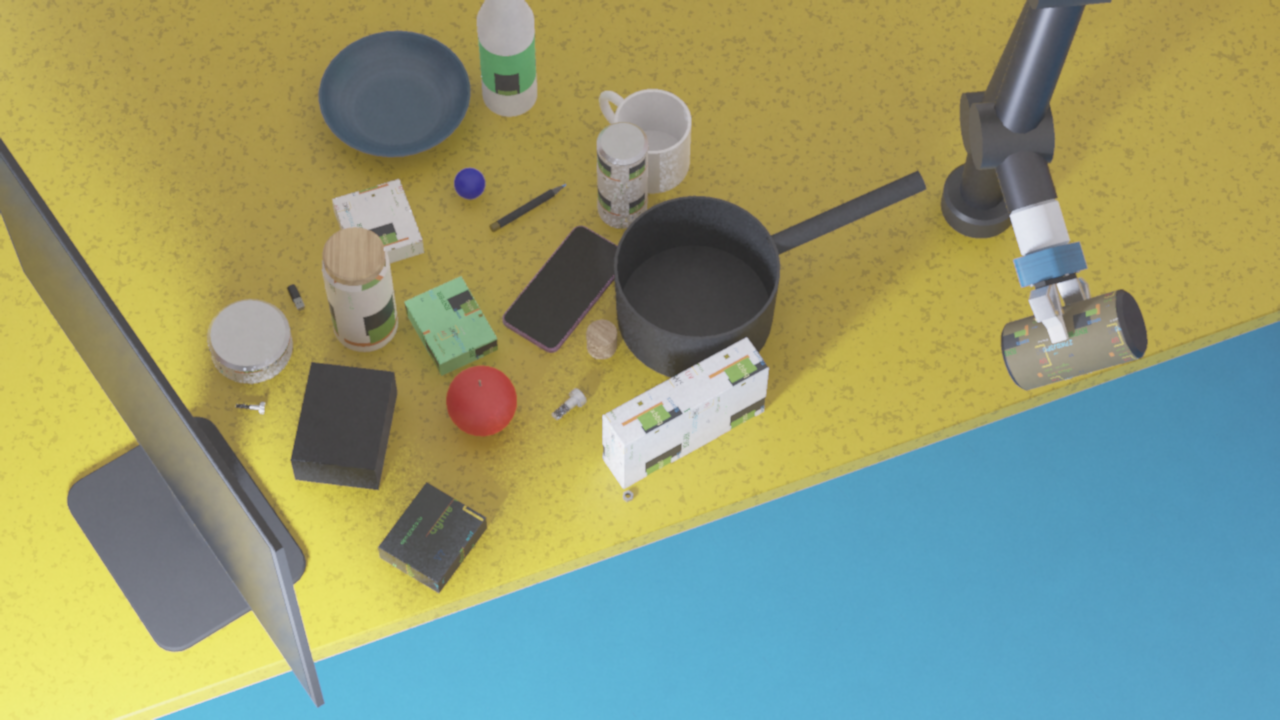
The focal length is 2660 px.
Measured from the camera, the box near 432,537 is 2.64 metres away.
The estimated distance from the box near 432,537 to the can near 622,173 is 0.43 metres.
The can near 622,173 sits 2.75 metres from the camera.
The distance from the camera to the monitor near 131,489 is 2.69 metres.
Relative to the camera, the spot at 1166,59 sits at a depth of 2.96 metres.
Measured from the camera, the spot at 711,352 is 2.71 metres away.
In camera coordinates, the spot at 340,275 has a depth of 2.64 metres.
